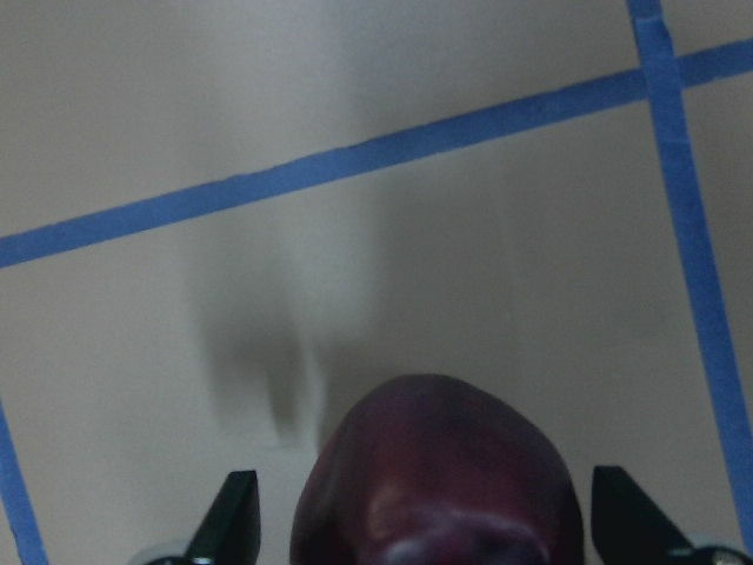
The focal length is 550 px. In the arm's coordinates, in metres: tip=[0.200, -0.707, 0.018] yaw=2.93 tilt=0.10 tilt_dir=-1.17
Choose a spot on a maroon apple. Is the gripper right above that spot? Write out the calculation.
Maroon apple: at (435, 458)
Where the gripper would land: (422, 480)
Offset right in the picture: about 0.003 m
Offset up in the picture: about 0.013 m
Picture right, in the arm's axes = (cos(yaw), sin(yaw)) = (cos(2.93), sin(2.93)) = (-0.978, 0.210)
Picture up, in the arm's axes = (-sin(yaw), cos(yaw)) = (-0.210, -0.978)
Move = offset right * picture right + offset up * picture up = 0.003 * (-0.978, 0.210) + 0.013 * (-0.210, -0.978) = (-0.006, -0.012) m
Goal = tip + move = (0.200, -0.707) + (-0.006, -0.012) = (0.194, -0.719) m
Distance to move = sqrt((-0.006)^2 + (-0.012)^2) = 0.013 m
Lined up (within 0.02 m)? 0.013 < 0.02, so yes
